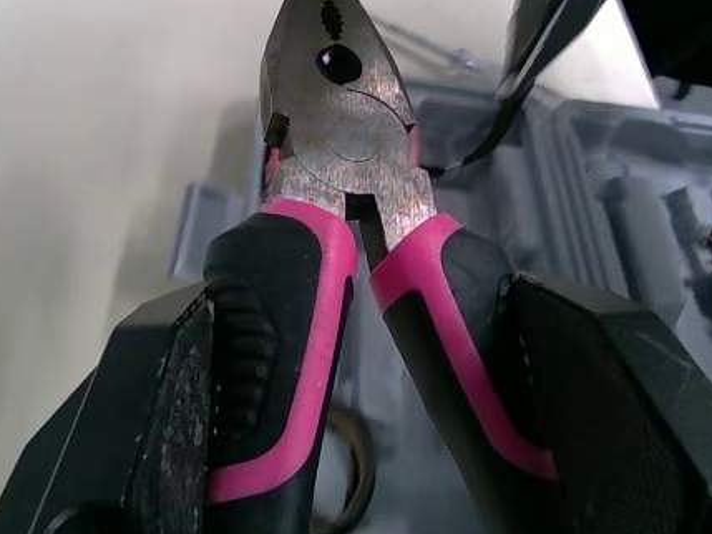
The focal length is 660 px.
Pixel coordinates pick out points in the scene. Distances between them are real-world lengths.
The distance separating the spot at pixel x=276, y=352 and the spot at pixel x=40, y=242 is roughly 0.168m.
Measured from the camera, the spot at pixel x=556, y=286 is 0.095m away.
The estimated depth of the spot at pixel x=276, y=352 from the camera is 0.080m.
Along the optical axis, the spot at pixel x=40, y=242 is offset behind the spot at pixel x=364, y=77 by 0.104m.
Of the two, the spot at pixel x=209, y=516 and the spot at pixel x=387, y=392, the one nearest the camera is the spot at pixel x=209, y=516.
